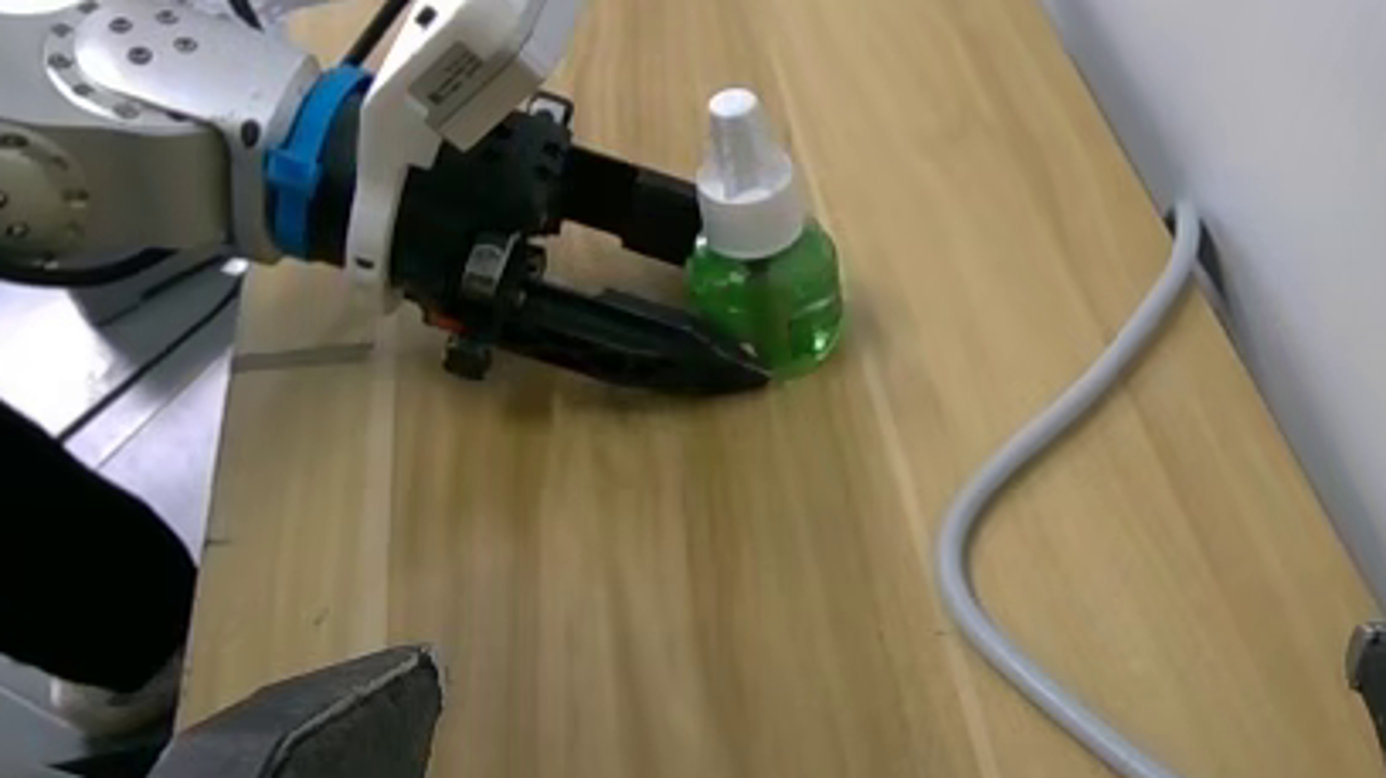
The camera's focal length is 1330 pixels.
In reality, the bottle at (766, 287) is 0.04 meters wide.
The estimate for the length of the bottle at (766, 287) is 0.07 meters.
Along the camera's viewing axis, the bottle at (766, 287) is 0.36 meters out.
